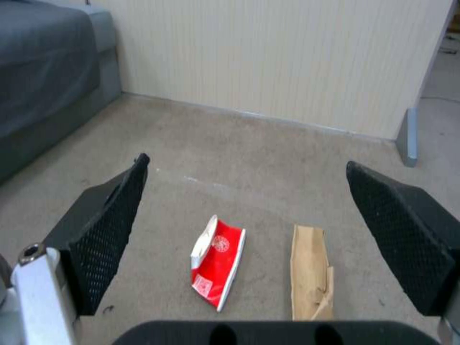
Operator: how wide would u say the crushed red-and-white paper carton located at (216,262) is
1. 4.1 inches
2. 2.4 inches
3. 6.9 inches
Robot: 1. 4.1 inches
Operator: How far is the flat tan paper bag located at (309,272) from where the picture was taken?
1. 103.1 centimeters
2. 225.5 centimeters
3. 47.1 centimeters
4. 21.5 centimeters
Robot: 3. 47.1 centimeters
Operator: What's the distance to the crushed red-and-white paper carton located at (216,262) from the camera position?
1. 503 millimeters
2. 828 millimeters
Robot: 1. 503 millimeters
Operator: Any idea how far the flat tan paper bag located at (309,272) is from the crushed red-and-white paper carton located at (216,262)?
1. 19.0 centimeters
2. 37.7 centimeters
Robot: 1. 19.0 centimeters
